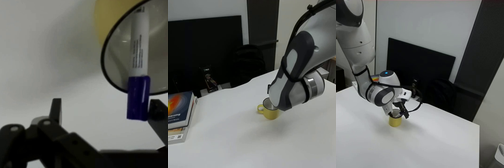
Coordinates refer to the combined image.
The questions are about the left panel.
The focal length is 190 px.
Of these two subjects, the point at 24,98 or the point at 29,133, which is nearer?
the point at 29,133

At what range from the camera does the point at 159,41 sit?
21.3cm

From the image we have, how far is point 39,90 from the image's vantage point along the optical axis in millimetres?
296

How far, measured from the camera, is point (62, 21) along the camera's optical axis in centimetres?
22.2

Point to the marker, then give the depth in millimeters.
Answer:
(140,49), 176 millimeters

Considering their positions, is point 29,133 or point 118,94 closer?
point 29,133

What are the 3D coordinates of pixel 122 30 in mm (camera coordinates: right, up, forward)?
(44, 62, 230)

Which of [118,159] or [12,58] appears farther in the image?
[12,58]

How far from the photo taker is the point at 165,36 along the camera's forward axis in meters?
0.21

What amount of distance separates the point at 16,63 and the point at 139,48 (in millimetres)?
162

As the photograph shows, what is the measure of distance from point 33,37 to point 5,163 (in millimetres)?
176

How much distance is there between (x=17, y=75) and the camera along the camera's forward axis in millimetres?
271

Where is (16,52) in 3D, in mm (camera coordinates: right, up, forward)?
(-87, 41, 244)

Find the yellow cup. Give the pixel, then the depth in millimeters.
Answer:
(115, 12), 143 millimeters

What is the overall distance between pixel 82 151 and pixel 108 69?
0.11m

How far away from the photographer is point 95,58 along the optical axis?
0.871ft

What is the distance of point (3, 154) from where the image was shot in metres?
0.09

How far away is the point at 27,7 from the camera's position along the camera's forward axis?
0.674ft

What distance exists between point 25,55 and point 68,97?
0.339 ft
